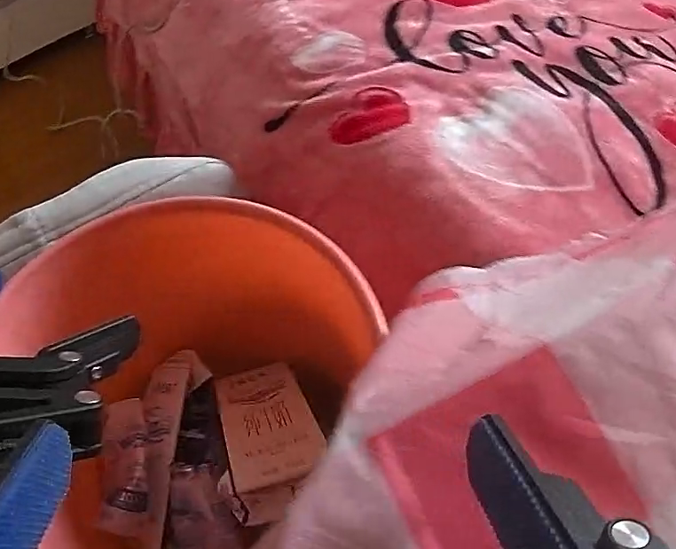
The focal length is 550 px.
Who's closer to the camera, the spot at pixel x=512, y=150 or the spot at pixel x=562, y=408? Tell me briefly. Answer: The spot at pixel x=562, y=408, I think.
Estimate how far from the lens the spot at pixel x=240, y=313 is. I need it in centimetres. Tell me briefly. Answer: Roughly 32.5 centimeters.
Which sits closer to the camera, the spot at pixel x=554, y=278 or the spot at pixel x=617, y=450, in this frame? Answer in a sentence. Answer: The spot at pixel x=617, y=450 is nearer.
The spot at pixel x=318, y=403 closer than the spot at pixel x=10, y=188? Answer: yes
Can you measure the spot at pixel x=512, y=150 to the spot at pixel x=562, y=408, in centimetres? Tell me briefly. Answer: 21.8 centimeters
